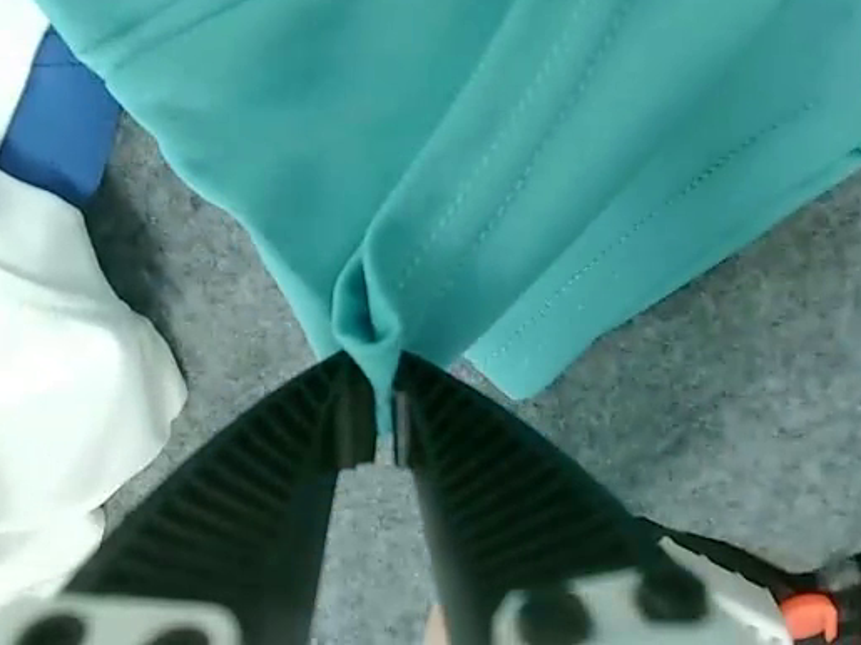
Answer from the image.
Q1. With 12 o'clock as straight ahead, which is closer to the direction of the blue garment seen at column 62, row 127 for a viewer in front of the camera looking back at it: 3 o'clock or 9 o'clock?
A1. 3 o'clock

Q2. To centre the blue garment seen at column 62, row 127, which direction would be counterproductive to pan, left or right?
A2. right

